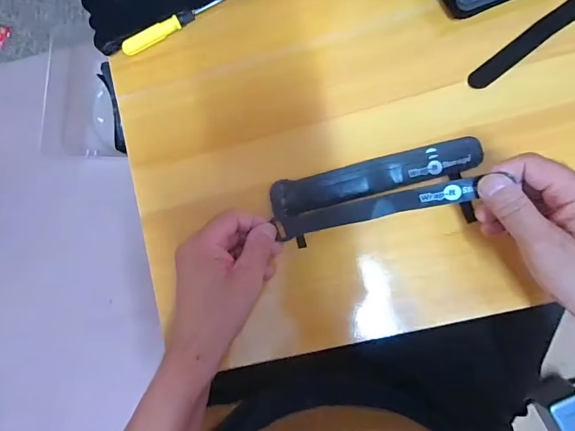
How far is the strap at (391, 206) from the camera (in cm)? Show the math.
Endpoints: (276, 229), (477, 187)
Physical size: about 18.2 cm
Apparent size = sqrt((477 - 276)^2 + (229 - 187)^2) = 205 px
Focal length: about 380 px
Depth = focal length * physical size / apparent size = 380 * 18.2 / 205 = 33.7 cm
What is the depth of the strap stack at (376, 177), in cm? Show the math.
Endpoints: (270, 201), (483, 151)
Physical size: about 21.1 cm
Apparent size = sqrt((483 - 270)^2 + (201 - 151)^2) = 219 px
Depth = focal length * physical size / apparent size = 380 * 21.1 / 219 = 36.6 cm
